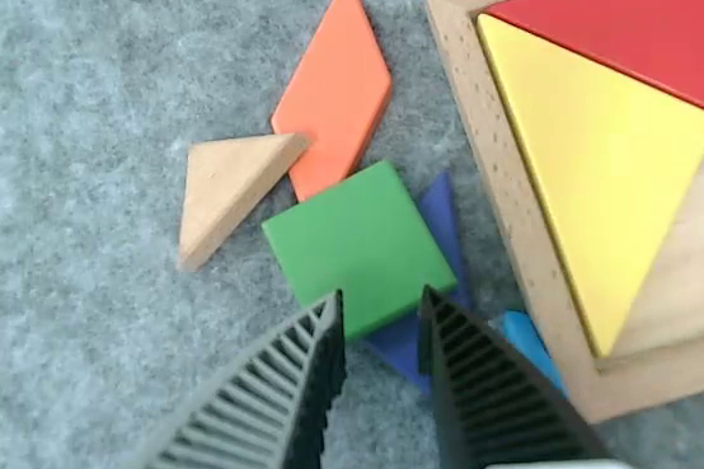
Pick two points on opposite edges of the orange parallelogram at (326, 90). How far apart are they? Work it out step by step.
Actual size ≈ 2.7 cm
Opposite edges: (295, 74), (380, 118)
Size in pixels = √((380 − 295)² + (118 − 74)²) = 96 px
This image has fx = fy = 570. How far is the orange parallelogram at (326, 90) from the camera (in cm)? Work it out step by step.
Distance from the camera = focal length × actual size ÷ size in pixels = 570 × 2.7 ÷ 96 = 16.0 cm
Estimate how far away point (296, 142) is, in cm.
15.2
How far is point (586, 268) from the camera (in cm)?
14.2
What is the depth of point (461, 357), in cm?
10.9
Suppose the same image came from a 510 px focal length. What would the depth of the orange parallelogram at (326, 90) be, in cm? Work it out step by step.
Distance from the camera = focal length × actual size ÷ size in pixels = 510 × 2.7 ÷ 96 = 14.3 cm
